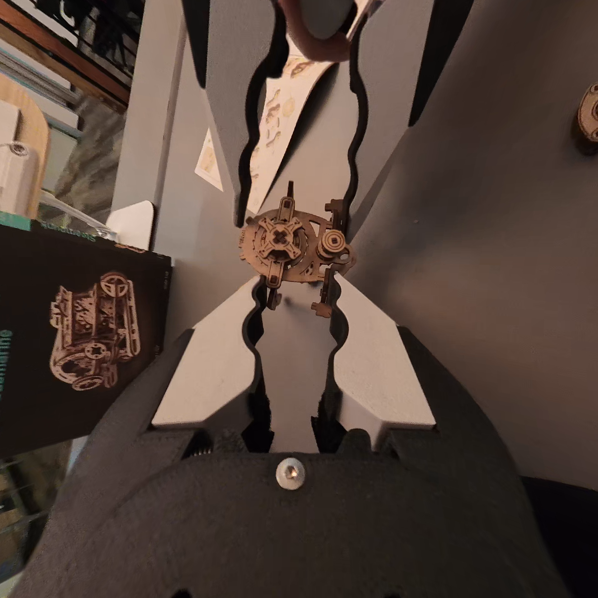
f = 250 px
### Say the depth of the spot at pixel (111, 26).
156.8 cm.

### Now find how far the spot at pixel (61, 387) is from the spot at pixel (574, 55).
44.0 cm.

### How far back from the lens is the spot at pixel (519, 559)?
4.3 cm.

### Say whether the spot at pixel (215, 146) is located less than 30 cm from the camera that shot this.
Yes.

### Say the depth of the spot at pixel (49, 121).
285.9 cm.

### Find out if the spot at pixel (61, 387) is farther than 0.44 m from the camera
No.

